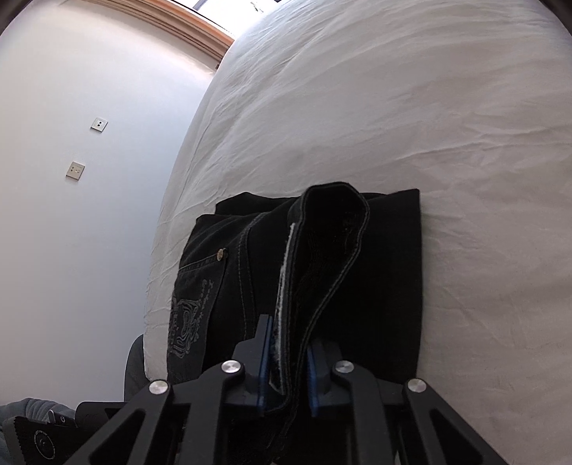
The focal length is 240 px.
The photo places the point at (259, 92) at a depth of 17.6 inches.
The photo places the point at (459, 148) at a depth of 6.5 inches.
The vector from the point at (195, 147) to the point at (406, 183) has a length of 20.8 inches.
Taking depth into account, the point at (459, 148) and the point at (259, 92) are 16.2 inches apart.
